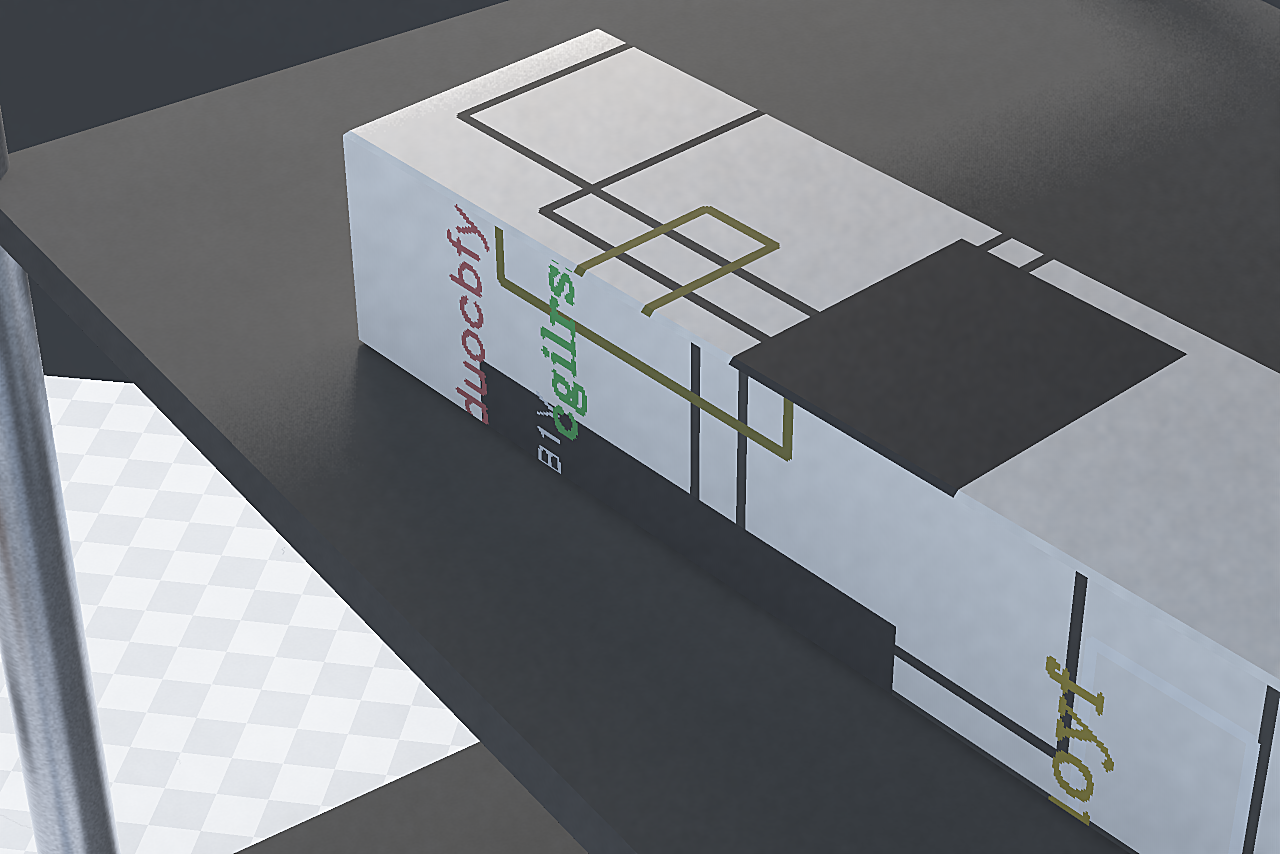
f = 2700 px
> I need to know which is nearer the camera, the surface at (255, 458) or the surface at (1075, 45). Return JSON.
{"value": "surface at (255, 458)"}
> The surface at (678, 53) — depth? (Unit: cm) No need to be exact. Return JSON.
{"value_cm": 50}
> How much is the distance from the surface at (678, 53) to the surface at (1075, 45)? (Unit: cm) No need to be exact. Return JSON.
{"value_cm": 7}
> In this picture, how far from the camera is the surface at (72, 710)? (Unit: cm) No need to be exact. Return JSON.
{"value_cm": 53}
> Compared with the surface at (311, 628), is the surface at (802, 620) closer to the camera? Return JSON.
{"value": true}
